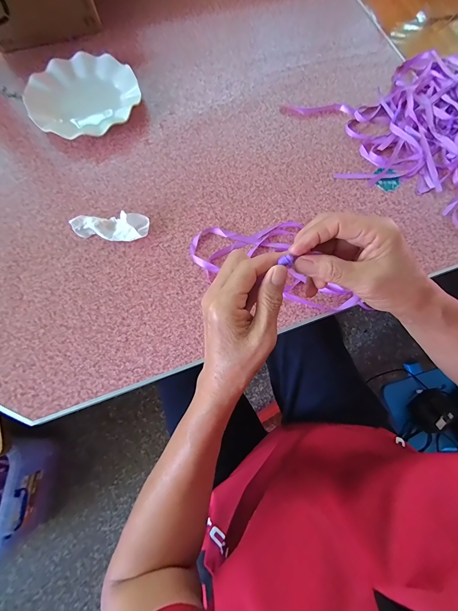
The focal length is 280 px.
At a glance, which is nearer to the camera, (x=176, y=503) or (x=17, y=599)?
(x=176, y=503)

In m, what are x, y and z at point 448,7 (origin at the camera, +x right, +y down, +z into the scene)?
(0.483, -0.655, 0.548)

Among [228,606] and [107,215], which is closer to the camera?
[228,606]

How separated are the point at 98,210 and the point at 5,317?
0.646 ft

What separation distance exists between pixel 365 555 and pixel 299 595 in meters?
0.05

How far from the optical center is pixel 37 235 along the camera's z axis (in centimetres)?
43.9

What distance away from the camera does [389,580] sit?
0.17 m

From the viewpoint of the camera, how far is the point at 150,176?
1.513 ft

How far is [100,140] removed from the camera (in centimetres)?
48.0

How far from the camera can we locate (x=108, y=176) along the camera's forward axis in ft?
1.52

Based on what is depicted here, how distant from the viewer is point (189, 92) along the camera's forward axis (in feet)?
1.65

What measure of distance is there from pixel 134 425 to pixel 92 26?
1.09m

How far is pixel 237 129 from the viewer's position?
1.577 feet

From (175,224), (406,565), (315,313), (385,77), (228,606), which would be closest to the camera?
(406,565)

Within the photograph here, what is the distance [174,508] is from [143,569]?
5.7cm

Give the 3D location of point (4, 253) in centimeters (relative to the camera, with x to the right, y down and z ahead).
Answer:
(-32.0, -7.8, 43.2)

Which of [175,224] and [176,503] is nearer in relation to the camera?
[176,503]

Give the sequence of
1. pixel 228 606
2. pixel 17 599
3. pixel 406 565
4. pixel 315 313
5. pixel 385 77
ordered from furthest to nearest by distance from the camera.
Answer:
pixel 17 599 → pixel 385 77 → pixel 315 313 → pixel 228 606 → pixel 406 565

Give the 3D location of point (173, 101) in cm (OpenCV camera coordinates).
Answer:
(-9.7, -37.3, 50.1)

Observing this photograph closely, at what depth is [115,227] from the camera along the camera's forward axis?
0.43 meters

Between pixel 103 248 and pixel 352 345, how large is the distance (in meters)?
0.96

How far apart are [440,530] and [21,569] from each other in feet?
4.03

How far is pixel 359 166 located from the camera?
0.45 m
